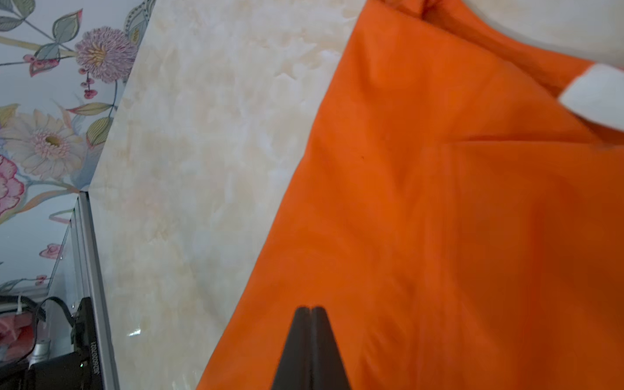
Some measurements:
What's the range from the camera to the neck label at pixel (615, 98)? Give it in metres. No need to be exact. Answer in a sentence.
Along the camera's viewing axis, the neck label at pixel (615, 98) is 0.10 metres out.
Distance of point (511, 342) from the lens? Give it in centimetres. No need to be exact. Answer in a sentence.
From where the picture was taken, point (511, 342) is about 12 centimetres away.
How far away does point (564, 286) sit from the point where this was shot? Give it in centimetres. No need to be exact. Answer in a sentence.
Point (564, 286) lies at roughly 10 centimetres from the camera.
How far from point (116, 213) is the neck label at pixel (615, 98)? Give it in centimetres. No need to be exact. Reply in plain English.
Straight-line distance, the neck label at pixel (615, 98) to point (116, 213): 52 centimetres.
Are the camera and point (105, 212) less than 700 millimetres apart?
Yes.
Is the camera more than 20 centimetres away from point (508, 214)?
No.
